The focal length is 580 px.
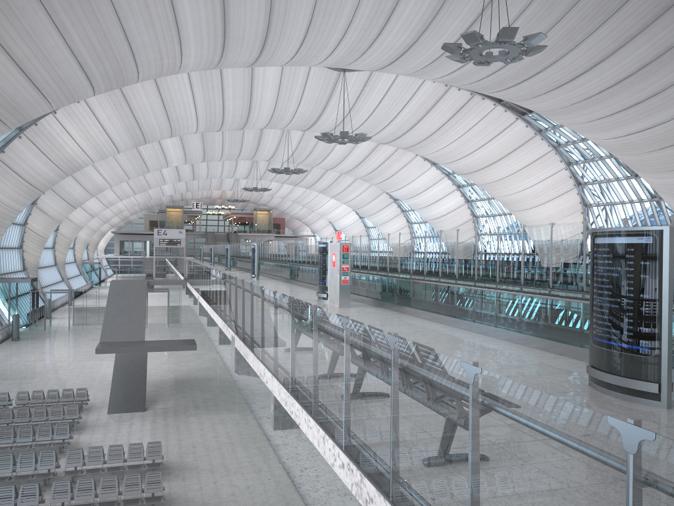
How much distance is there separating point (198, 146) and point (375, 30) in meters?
35.8

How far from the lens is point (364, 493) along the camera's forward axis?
13.7 feet

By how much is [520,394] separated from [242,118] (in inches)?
1773

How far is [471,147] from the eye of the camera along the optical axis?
4958 cm

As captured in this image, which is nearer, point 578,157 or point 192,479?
point 192,479

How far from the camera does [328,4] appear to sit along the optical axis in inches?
1010

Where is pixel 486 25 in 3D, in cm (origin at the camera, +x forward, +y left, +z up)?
(2814, -719, 1096)

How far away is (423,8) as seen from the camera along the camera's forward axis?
26.8m

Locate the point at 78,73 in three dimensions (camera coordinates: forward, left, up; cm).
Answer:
(2494, 1104, 766)

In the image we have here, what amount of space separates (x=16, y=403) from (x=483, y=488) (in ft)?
80.4

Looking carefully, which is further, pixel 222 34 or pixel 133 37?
pixel 222 34

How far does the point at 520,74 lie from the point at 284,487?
25.7 metres

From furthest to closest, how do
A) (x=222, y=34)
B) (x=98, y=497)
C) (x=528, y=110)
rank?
(x=528, y=110), (x=222, y=34), (x=98, y=497)

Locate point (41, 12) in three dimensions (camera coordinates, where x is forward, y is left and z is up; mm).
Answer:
(21377, 10811, 8786)

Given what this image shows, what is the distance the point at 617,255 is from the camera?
644 cm

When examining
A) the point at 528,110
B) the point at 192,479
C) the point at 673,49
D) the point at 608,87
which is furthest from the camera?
the point at 528,110

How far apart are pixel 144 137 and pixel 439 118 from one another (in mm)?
22891

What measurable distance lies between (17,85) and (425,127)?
31.7 meters

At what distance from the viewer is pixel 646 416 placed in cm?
574

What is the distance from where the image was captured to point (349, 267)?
16382mm

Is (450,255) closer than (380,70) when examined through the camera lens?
Yes

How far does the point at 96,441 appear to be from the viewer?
19.8 m

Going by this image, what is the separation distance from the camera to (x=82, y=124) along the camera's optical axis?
39.0 metres
